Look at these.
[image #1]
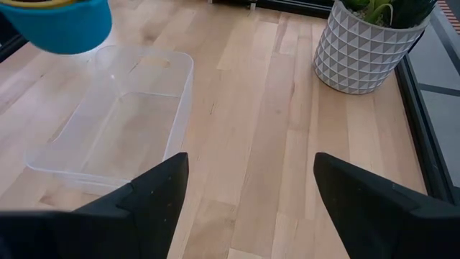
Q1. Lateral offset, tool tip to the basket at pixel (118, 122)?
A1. left 179 mm

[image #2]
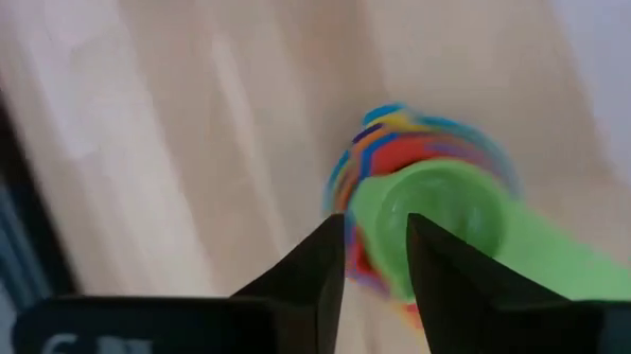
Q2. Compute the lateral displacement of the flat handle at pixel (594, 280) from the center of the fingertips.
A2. right 132 mm

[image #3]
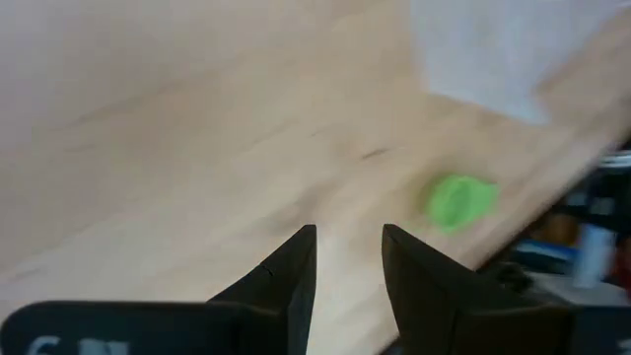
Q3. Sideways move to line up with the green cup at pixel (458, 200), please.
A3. right 131 mm

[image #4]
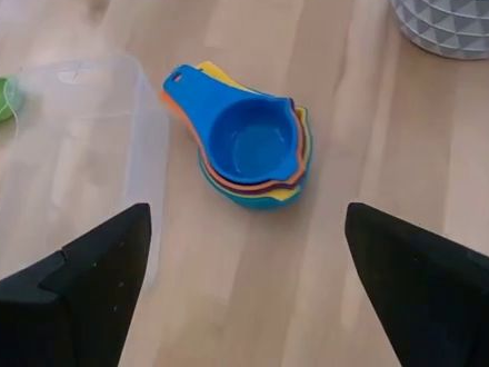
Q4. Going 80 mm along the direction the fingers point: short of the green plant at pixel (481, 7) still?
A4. yes

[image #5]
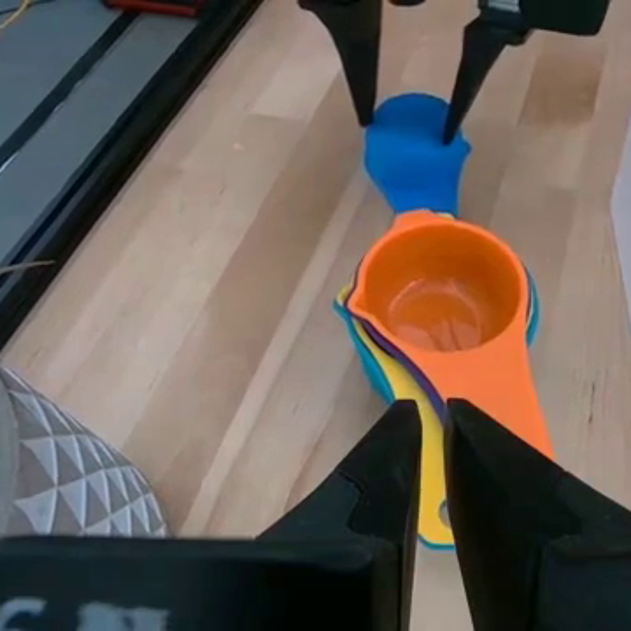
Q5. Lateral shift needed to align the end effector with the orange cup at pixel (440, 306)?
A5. right 21 mm

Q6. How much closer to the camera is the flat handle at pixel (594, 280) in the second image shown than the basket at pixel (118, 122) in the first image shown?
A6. 160 mm

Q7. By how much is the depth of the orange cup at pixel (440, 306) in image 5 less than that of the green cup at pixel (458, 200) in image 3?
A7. 51 mm

